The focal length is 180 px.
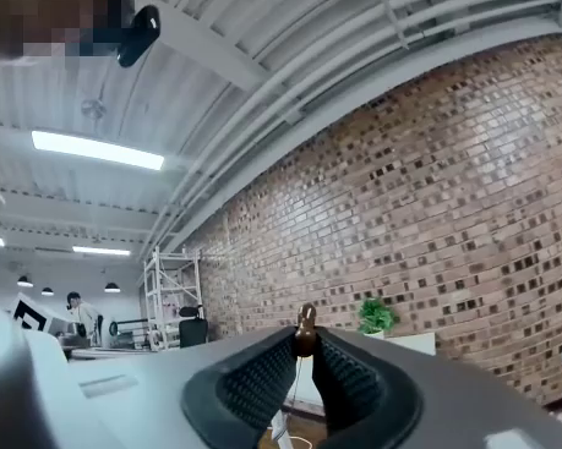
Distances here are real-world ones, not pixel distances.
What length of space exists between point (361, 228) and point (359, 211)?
0.115 metres

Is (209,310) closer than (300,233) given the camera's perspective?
No

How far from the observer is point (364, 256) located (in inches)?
41.36

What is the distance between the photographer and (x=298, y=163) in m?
1.568

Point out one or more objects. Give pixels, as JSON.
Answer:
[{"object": "spoon", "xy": [306, 326]}]

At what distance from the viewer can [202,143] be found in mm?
2127

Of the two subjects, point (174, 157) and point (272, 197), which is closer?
point (272, 197)

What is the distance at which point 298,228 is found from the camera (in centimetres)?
145.9

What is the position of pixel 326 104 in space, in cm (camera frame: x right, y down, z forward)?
(36.9, -106.5, 144.9)

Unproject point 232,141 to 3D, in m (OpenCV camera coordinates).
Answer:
(-0.552, -0.918, 1.966)

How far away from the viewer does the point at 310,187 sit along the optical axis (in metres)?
1.434

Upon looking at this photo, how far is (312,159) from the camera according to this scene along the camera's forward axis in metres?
1.463

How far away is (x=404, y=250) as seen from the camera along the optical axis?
0.886m

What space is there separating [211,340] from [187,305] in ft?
2.962

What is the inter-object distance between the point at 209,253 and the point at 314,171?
1.797m

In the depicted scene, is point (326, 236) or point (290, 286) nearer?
point (326, 236)

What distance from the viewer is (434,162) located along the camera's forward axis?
2.699 ft

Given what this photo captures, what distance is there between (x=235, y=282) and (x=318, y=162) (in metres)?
1.479
